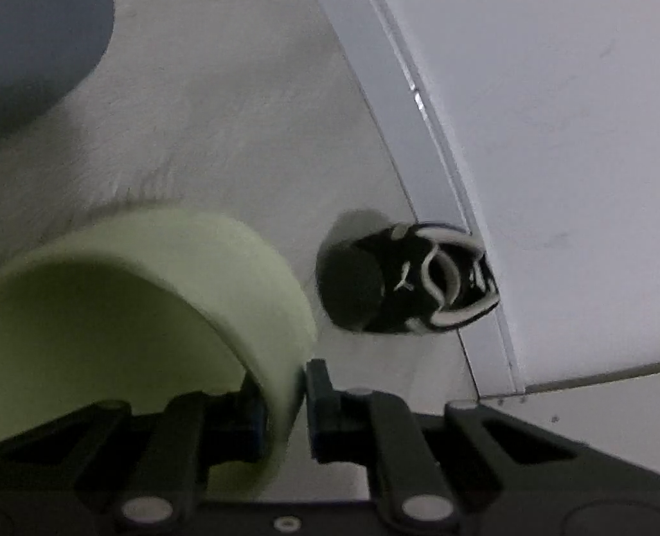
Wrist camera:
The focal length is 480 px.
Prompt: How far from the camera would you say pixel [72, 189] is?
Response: ~17.6 centimeters

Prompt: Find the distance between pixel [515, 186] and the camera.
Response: ~46.2 centimeters

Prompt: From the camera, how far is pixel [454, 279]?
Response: ~33.1 centimeters

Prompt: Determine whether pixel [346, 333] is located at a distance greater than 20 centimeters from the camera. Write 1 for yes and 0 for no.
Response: 1

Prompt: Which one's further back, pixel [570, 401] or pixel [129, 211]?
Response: pixel [570, 401]

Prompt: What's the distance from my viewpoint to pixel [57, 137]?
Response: ~17.1 centimeters

